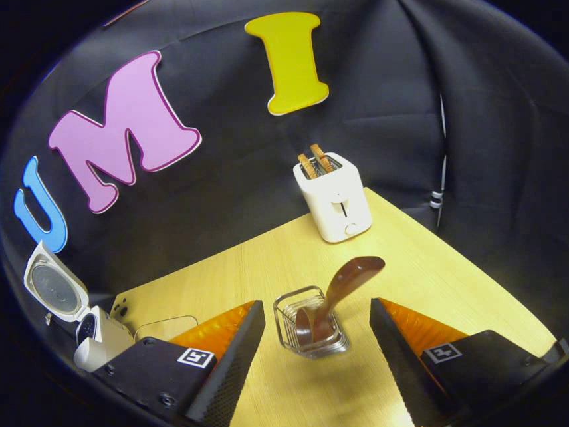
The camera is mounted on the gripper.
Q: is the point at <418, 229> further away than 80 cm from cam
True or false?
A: False
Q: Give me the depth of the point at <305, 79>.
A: 39.9 cm
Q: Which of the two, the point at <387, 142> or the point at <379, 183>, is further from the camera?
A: The point at <379, 183>
